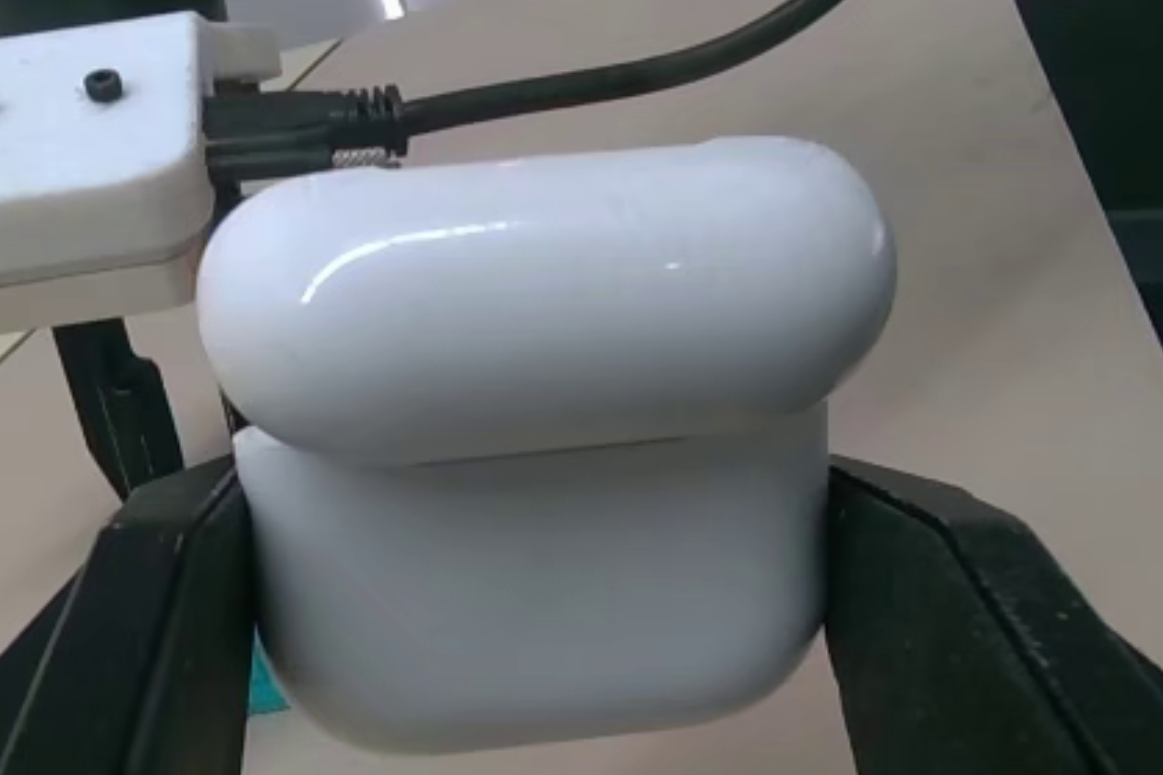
Q1. Would the white case go between two walls 70 mm apart? Yes or no?
A1. Yes.

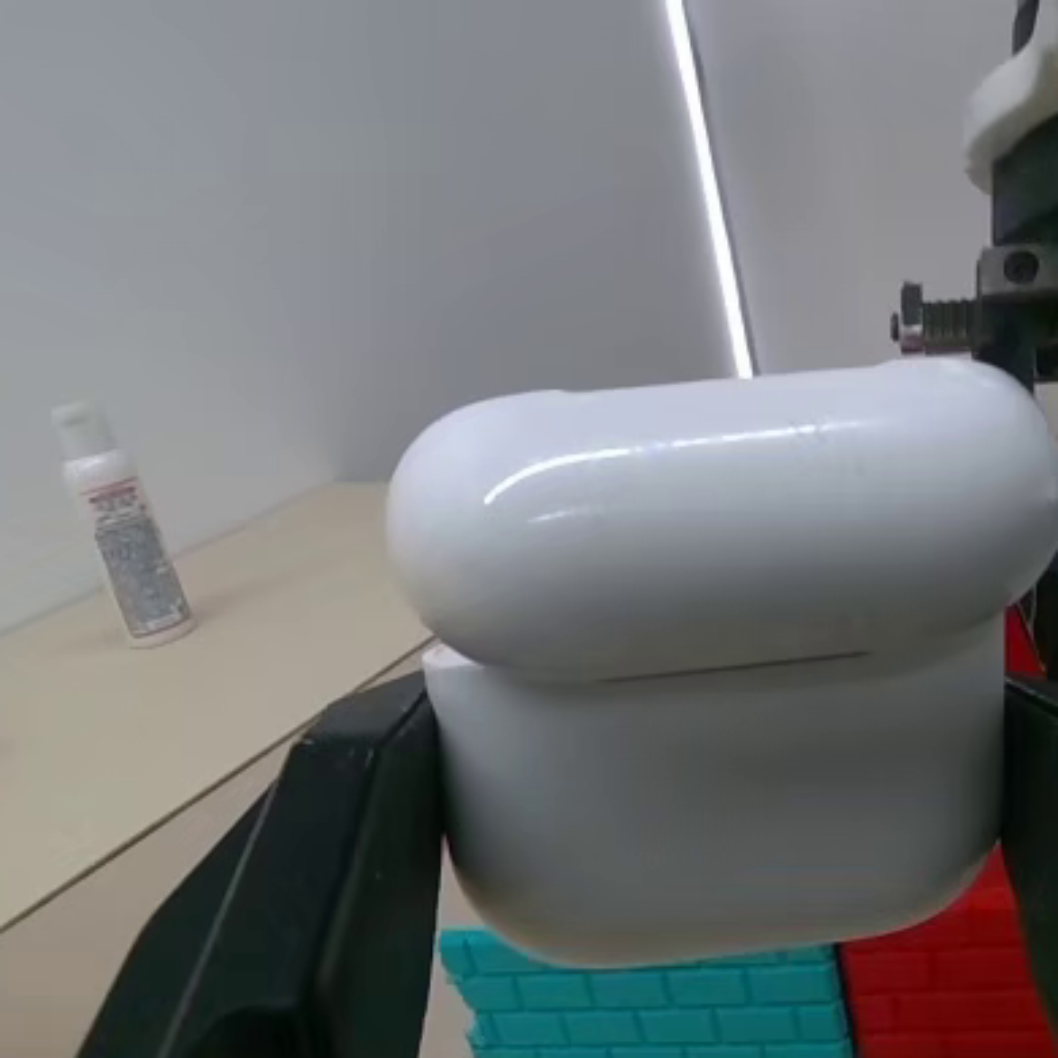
Q2. Would the case go between two walls 20 mm apart? Yes or no?
A2. No.

